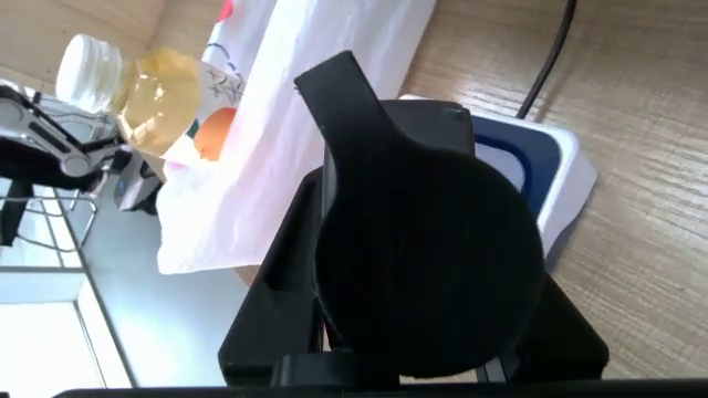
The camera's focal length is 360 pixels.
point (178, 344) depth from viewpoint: 1.66 m
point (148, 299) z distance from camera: 1.91 m
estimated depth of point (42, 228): 2.77 m
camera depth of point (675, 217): 0.16 m
